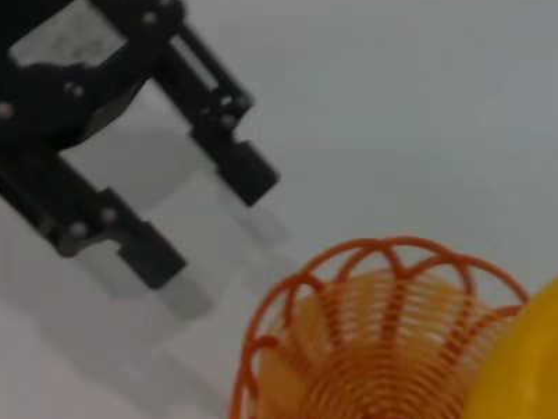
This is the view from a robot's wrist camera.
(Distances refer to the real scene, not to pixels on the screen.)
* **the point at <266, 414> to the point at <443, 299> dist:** 7.3 cm.
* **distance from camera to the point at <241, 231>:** 32.4 cm.
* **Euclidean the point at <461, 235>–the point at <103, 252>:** 13.9 cm.
